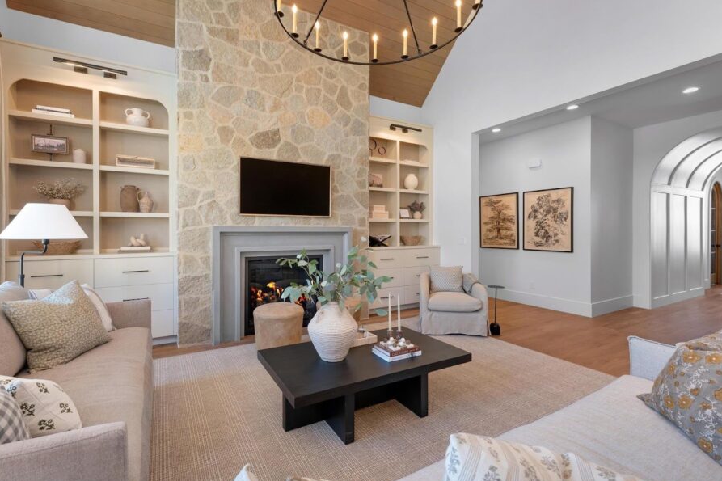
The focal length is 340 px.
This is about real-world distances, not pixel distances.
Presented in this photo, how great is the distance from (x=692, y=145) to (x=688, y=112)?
0.81 m

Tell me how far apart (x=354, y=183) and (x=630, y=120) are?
13.3ft

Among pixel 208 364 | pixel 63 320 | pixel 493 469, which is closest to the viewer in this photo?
pixel 493 469

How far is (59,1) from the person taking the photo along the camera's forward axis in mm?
3225

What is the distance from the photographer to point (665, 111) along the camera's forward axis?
4613 mm

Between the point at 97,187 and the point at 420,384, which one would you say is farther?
the point at 97,187

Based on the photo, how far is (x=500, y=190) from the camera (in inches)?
233

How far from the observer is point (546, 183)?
525 centimetres

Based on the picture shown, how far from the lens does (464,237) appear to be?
4.96 meters

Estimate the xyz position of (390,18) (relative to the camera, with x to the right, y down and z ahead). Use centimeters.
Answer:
(38, -294, 452)

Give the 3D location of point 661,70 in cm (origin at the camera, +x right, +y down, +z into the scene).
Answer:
(258, -146, 304)

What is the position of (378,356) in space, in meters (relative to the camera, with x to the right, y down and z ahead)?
(0.11, 0.75, 2.21)

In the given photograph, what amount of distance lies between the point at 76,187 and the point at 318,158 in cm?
253

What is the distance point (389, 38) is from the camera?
477 centimetres

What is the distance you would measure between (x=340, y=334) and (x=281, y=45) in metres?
3.51

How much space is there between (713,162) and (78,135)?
9242 mm

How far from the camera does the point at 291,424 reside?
202 cm

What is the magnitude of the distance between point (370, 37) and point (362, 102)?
978mm

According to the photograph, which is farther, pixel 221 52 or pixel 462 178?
pixel 462 178

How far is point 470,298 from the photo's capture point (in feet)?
12.6

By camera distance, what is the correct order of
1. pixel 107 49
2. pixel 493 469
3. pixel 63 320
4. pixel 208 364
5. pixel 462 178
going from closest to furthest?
1. pixel 493 469
2. pixel 63 320
3. pixel 208 364
4. pixel 107 49
5. pixel 462 178

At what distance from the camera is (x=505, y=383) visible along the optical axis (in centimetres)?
267
